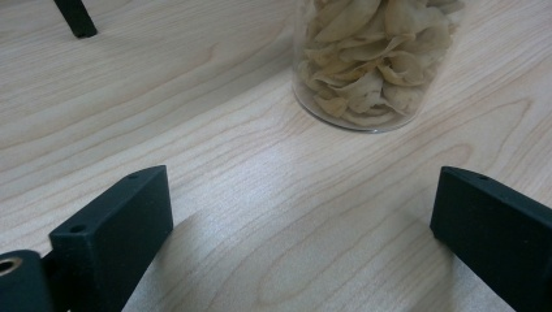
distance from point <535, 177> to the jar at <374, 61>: 92 mm.
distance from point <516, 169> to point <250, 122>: 129 mm.
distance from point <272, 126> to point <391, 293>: 91 mm.
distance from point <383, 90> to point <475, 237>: 73 mm.
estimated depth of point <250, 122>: 150 mm.
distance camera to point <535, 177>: 127 mm.
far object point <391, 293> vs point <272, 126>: Point <272, 126>.
